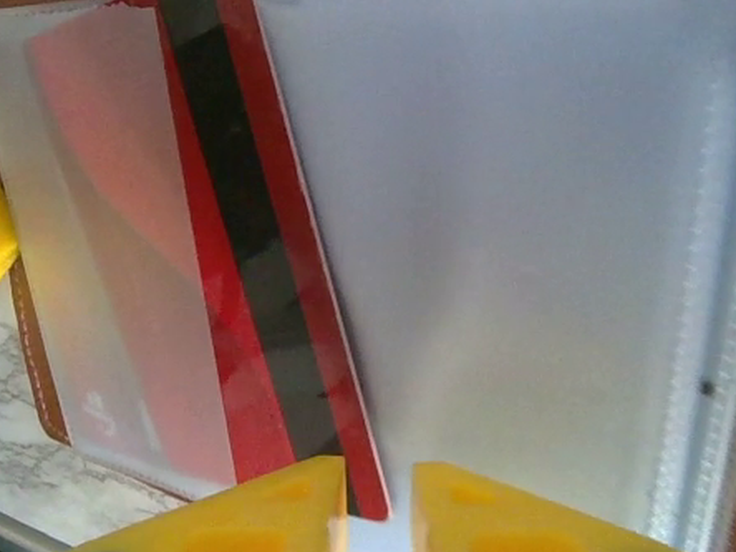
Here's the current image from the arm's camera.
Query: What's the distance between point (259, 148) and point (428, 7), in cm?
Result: 3.2 cm.
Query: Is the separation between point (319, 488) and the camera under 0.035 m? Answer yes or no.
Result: No.
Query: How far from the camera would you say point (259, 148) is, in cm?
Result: 9.5 cm.
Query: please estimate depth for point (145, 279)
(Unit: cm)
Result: 11.8 cm.
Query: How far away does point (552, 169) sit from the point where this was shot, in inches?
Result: 3.0 in.
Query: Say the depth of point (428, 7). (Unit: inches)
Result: 3.0 in.
